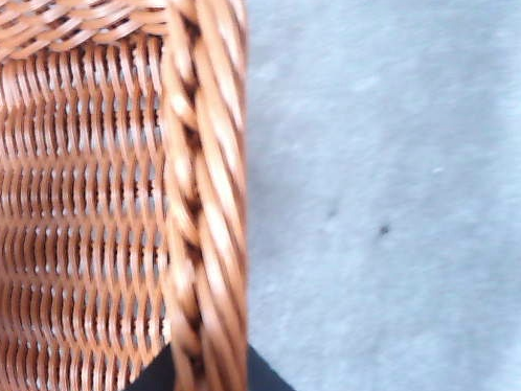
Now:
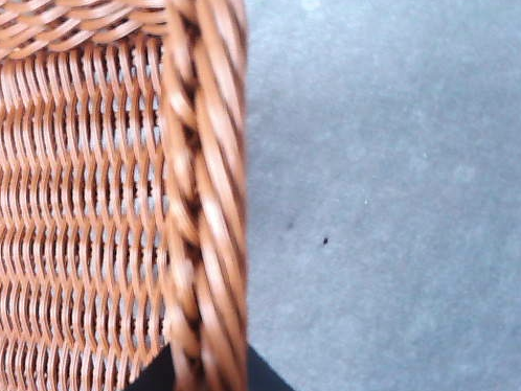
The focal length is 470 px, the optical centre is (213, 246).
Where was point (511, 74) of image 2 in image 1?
out of view
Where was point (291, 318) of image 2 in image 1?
[348, 339]
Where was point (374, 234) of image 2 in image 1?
[453, 215]
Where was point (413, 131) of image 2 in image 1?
[495, 60]
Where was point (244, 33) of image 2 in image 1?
moved
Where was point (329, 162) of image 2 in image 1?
[376, 120]
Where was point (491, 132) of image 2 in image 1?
out of view
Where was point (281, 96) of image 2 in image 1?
[300, 36]
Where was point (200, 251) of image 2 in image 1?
moved
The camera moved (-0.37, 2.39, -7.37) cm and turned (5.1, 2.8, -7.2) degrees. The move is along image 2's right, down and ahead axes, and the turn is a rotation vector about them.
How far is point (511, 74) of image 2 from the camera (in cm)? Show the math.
In image 1: out of view, so can't triangulate
Depth by eye ≈ 27.5 cm
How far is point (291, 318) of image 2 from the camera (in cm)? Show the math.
In image 1: (348, 339)
Lens distortion: small
Without the rotation = (348, 339) rotated by (-5.1, -2.8, 7.2) degrees = (311, 397)
Shift in y = 397 - 318 = 79 px
Pixels from centre = 397 - 246 = 151 px
Depth = (focal length · move down - pixels from centre · move ahead) / shift = (470 · 2.39 - 151 · (-7.37)) / 79 = (1123.3 - (-1112.87)) / 79 = 2236.17 / 79 = 28.3 cm
